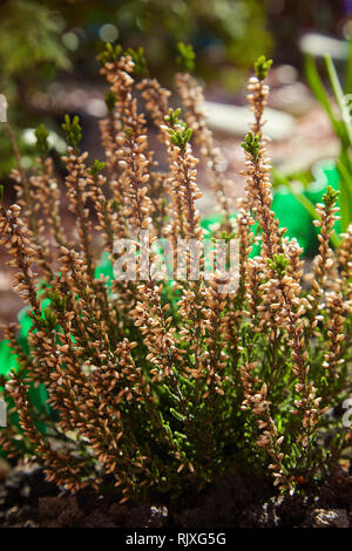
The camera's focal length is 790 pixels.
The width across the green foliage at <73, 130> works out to 9 millimeters.
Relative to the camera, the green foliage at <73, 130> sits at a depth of 444 millimeters.
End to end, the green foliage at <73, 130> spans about 19 millimeters.
